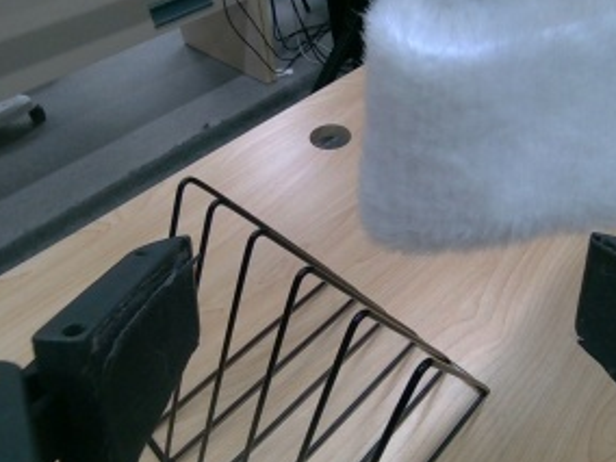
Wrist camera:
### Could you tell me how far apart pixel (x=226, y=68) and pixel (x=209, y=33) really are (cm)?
14.8cm

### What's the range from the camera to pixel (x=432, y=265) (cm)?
41.2cm

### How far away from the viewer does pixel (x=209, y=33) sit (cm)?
188.4cm

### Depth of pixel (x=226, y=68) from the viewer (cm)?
189.9cm

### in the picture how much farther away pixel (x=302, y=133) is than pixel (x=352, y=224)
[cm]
10.7cm

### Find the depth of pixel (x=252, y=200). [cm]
49.2cm

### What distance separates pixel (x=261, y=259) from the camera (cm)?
43.7cm

